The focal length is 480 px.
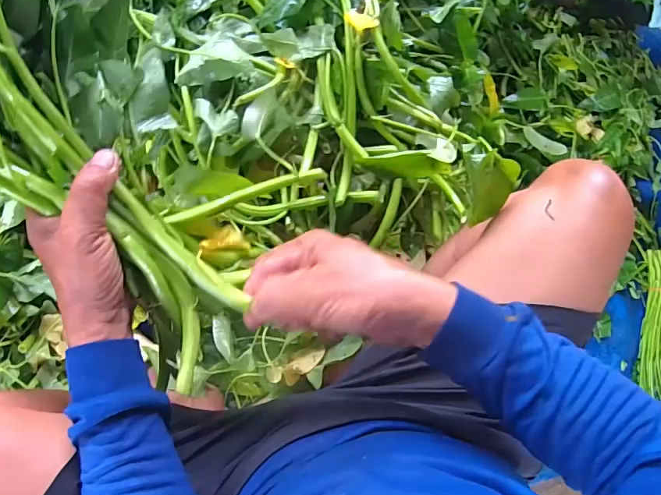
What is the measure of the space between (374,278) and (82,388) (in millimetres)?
226

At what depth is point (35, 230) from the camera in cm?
32.2

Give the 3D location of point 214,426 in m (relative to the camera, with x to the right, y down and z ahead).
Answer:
(-0.111, 0.168, 0.426)

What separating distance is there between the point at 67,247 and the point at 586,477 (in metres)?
0.421

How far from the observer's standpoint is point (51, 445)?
31.7 cm

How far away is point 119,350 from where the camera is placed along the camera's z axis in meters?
0.339

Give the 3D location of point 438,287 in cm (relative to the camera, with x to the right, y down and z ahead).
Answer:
(7.4, 2.6, 32.6)

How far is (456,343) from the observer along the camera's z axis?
0.329 metres

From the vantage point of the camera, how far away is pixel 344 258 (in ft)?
1.107

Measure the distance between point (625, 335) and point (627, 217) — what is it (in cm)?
64.6

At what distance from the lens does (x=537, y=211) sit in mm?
448

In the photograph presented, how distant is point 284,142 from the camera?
22.38 inches

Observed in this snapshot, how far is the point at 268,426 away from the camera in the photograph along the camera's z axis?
16.46 inches

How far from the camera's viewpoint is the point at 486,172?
17.81 inches

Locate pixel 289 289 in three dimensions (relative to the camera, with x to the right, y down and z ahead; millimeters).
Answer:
(-28, 29, 331)
